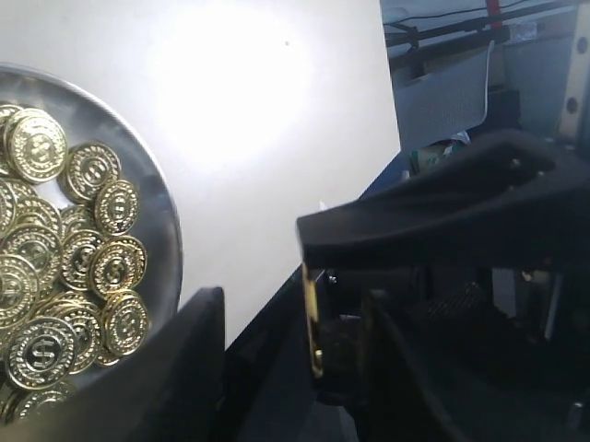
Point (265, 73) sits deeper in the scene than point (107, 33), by 163 mm.
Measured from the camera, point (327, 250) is 125 mm away.
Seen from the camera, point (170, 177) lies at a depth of 326 mm.
